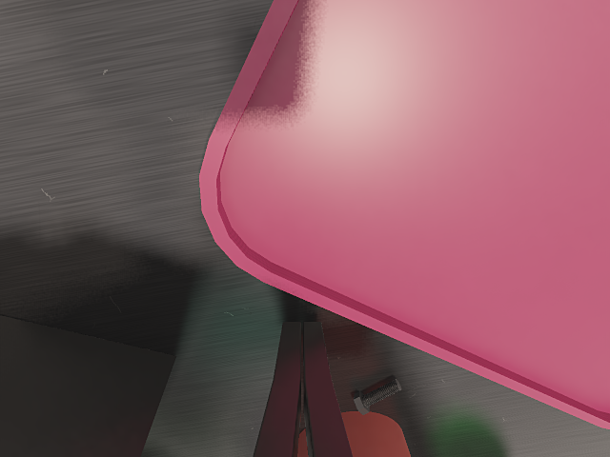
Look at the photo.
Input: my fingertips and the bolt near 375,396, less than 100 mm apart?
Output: yes
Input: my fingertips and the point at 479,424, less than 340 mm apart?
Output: yes
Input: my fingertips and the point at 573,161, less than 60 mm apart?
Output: no
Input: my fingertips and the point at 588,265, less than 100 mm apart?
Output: no
